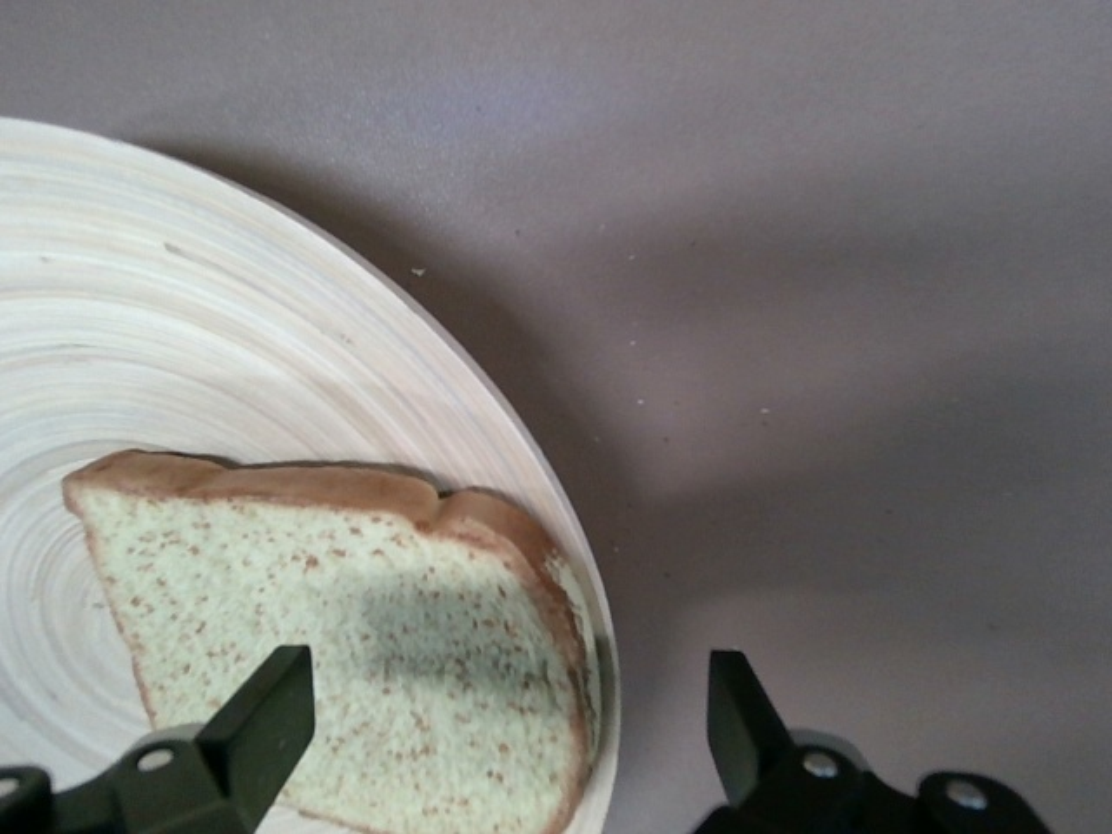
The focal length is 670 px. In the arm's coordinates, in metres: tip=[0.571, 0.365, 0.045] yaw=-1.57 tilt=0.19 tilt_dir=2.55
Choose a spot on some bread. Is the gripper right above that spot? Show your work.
Bread: pixel (430, 607)
Spot straight below the gripper: (516, 664)
Error right in the image ≈ -0.021 m
Error up in the image ≈ 0.014 m
Image right, in the arm's axes = (cos(yaw), sin(yaw)) = (cos(-1.57), sin(-1.57)) = (0.001, -1.000)
Image up, in the arm's axes = (-sin(yaw), cos(yaw)) = (1.000, 0.001)
Move = error right × image right + error up × image up = -0.021 × (0.001, -1.000) + 0.014 × (1.000, 0.001) = (0.014, 0.021) m
Target = tip + move = (0.571, 0.365) + (0.014, 0.021) = (0.585, 0.386) m
Length of the move = √(0.014² + 0.021²) = 0.025 m
Lined up (within 0.02 m)? 0.025 ≥ 0.02, so no
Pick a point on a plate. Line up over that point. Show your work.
Plate: pixel (183, 317)
Spot straight below the gripper: (516, 664)
Error right in the image ≈ -0.084 m
Error up in the image ≈ 0.082 m
Image right, in the arm's axes = (cos(yaw), sin(yaw)) = (cos(-1.57), sin(-1.57)) = (0.001, -1.000)
Image up, in the arm's axes = (-sin(yaw), cos(yaw)) = (1.000, 0.001)
Move = error right × image right + error up × image up = -0.084 × (0.001, -1.000) + 0.082 × (1.000, 0.001) = (0.082, 0.084) m
Target = tip + move = (0.571, 0.365) + (0.082, 0.084) = (0.653, 0.449) m
Length of the move = √(0.082² + 0.084²) = 0.117 m
Lined up to begin with (within 0.02 m)? 0.117 ≥ 0.02, so no
